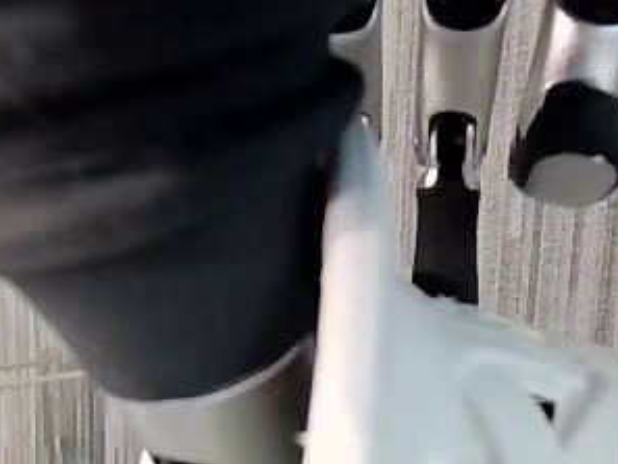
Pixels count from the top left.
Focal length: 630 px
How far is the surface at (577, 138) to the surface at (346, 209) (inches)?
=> That's roughly 2.4 in.
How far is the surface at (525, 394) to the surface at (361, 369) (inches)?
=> That's roughly 0.8 in.
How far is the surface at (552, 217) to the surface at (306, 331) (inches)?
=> That's roughly 30.6 in.
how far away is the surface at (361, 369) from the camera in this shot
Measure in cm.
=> It's roughly 5.9 cm from the lens.
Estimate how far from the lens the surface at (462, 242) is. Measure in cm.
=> 13.6 cm, roughly.
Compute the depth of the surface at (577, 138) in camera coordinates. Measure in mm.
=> Approximately 108 mm.
